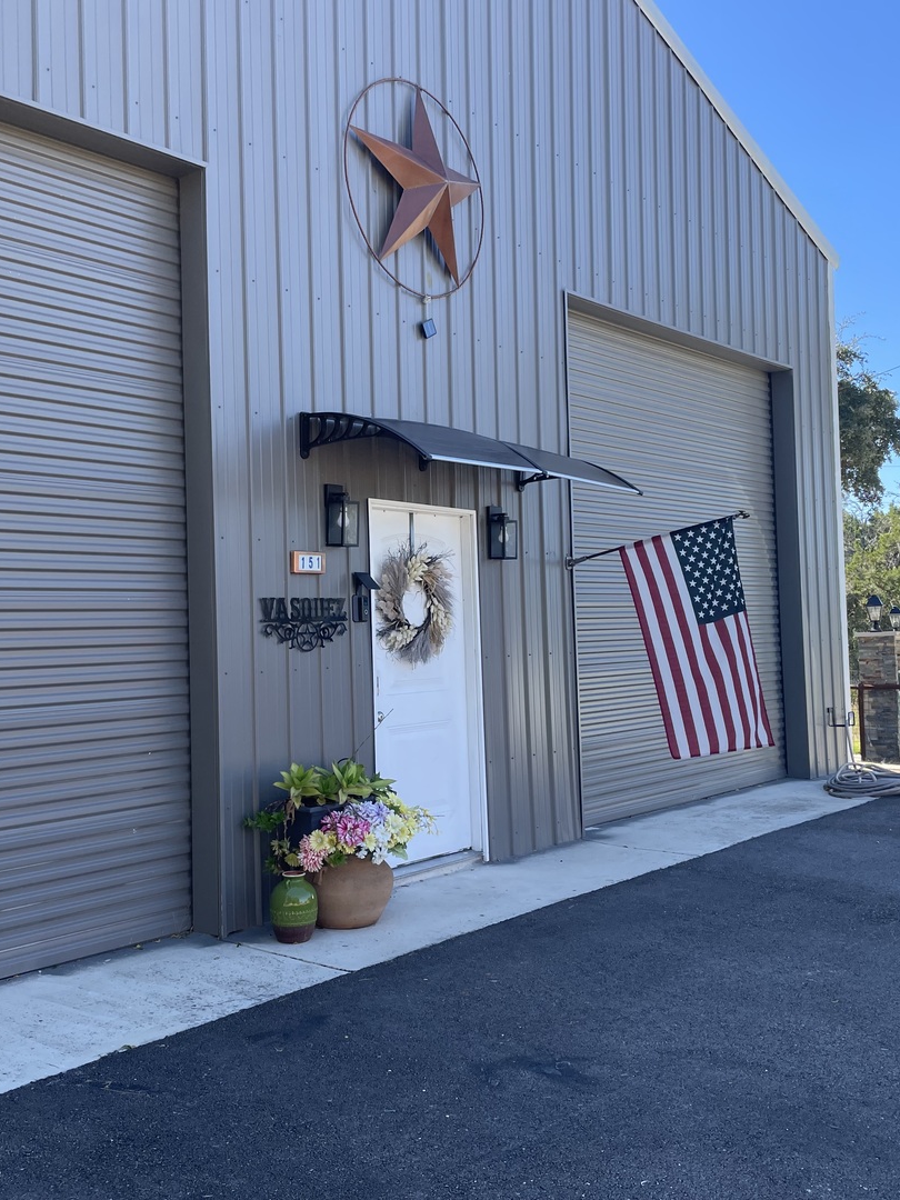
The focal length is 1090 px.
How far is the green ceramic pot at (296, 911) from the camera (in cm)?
492.6
